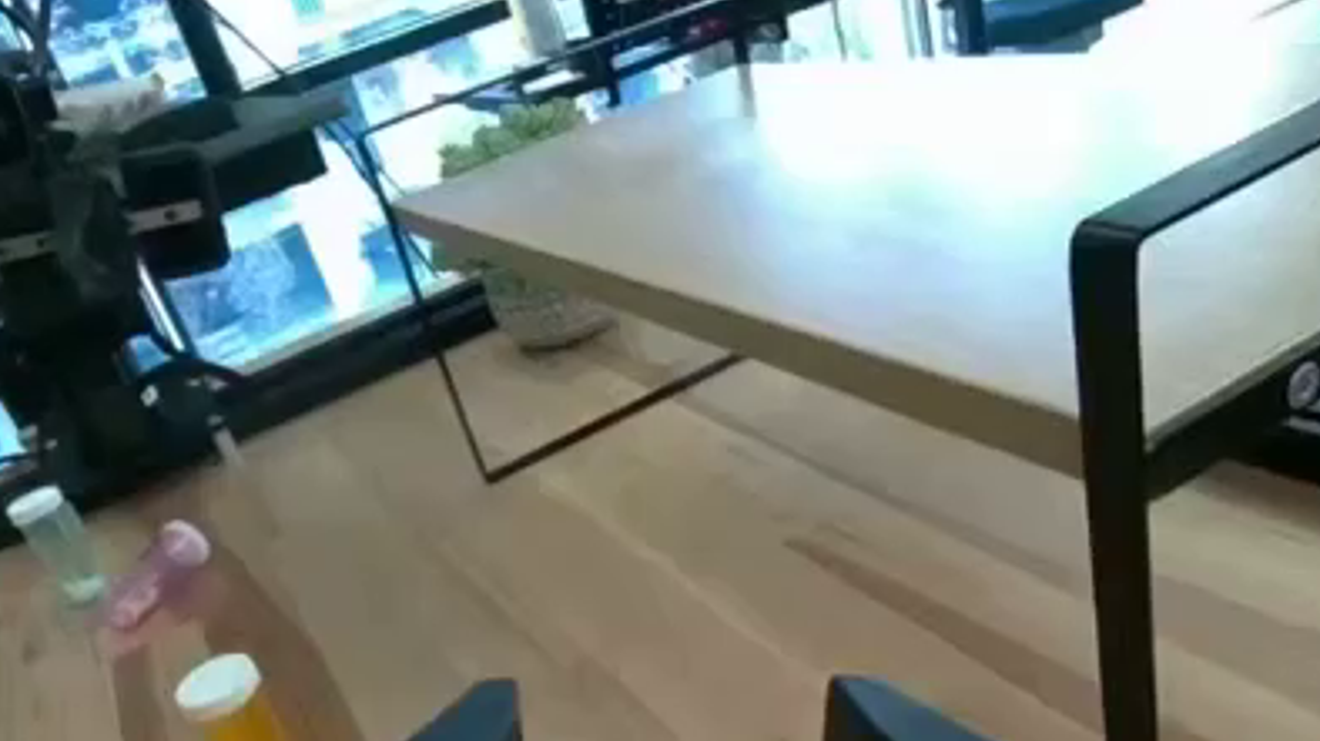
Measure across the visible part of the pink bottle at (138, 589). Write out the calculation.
True span ≈ 6.5 cm
Edge pixels: (105, 623), (197, 531)
Span in the image = √((197 - 105)² + (623 - 531)²) = 130 px
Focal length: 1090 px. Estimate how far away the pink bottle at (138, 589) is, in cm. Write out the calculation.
Distance = focal length · true span / span in the image = 1090 · 6.5 / 130 = 54.5 cm
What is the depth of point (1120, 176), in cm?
25.6
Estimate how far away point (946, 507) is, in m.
0.422
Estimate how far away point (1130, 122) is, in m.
0.286
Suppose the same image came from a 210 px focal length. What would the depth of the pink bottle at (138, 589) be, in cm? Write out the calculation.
Distance = focal length · true span / span in the image = 210 · 6.5 / 130 = 10.5 cm
